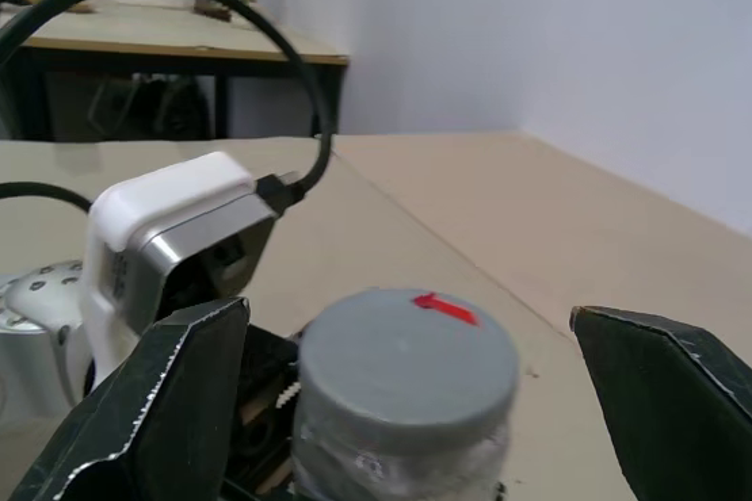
**Question:** For my lab report, what is the width of the grey lid located at [404, 378]? I need it in cm. No need to be exact. Digits only.
**Answer:** 4

